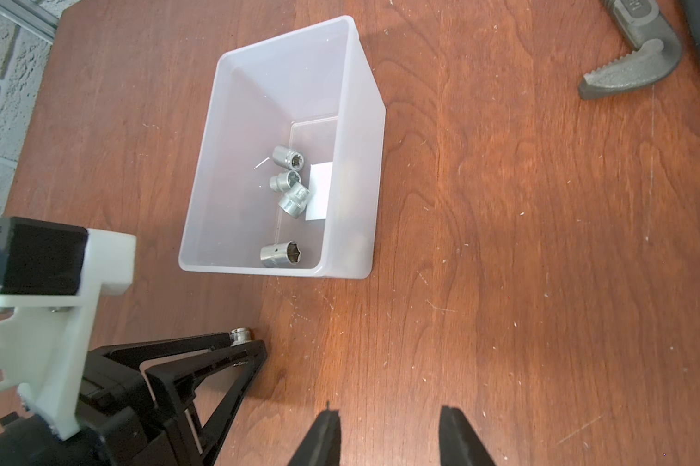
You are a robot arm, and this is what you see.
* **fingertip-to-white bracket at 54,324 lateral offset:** left: 14.9 cm
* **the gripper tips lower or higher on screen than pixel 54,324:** lower
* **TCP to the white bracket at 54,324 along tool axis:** 4.5 cm
